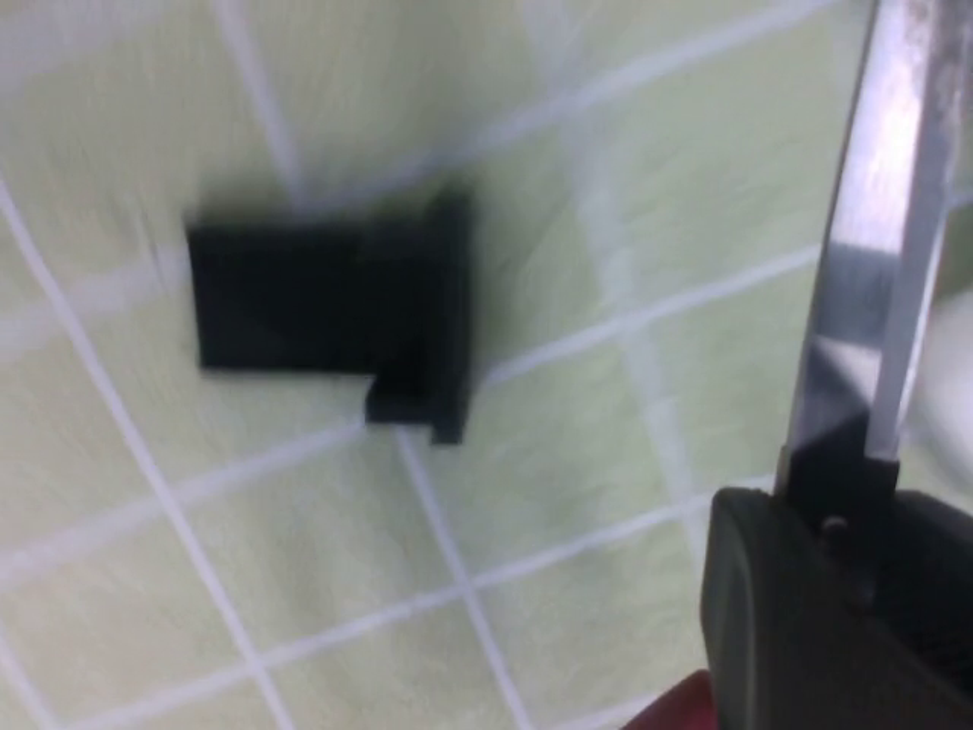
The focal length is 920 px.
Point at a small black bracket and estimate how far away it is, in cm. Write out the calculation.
Pixel: (327, 304)
Edges: (196, 314), (473, 314)
Size in the image = 473 − 196 = 277 px
Real size ≈ 5.3 cm
Depth = focal length × real size ÷ size in the image = 920 × 5.3 ÷ 277 = 17.6 cm
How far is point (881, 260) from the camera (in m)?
0.10
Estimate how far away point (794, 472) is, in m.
0.10
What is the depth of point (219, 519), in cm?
19.7
